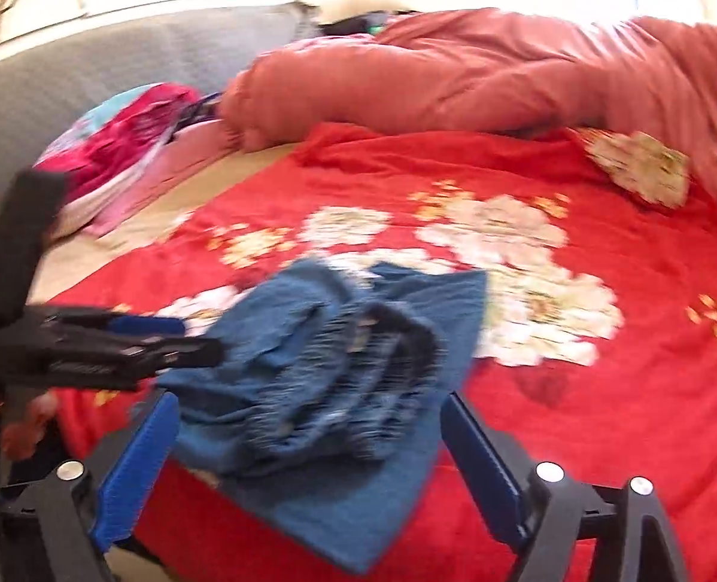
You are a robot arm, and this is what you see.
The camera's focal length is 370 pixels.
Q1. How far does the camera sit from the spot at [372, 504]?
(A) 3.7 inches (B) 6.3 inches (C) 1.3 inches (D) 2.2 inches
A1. (B) 6.3 inches

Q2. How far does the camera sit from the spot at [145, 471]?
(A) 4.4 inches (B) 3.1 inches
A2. (B) 3.1 inches

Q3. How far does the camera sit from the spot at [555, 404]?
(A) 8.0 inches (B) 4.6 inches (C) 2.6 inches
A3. (A) 8.0 inches

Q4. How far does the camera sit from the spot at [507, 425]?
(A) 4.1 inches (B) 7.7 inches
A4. (B) 7.7 inches

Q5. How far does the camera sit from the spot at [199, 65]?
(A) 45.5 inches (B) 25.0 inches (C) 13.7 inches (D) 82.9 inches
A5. (A) 45.5 inches

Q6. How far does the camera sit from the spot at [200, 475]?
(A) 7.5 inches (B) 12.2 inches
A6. (A) 7.5 inches

